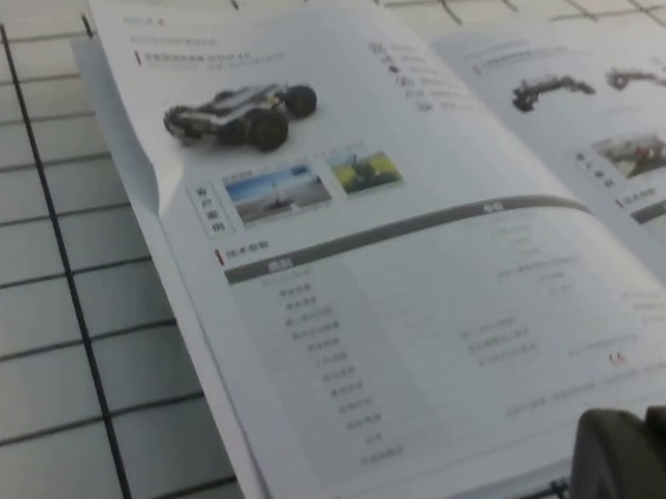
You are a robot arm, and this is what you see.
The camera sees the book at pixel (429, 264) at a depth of 34.1 centimeters.
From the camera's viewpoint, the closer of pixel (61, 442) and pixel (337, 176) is pixel (61, 442).
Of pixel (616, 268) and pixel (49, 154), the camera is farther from pixel (49, 154).
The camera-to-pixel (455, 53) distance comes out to 52.1 centimeters.
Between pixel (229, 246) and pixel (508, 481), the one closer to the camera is pixel (508, 481).
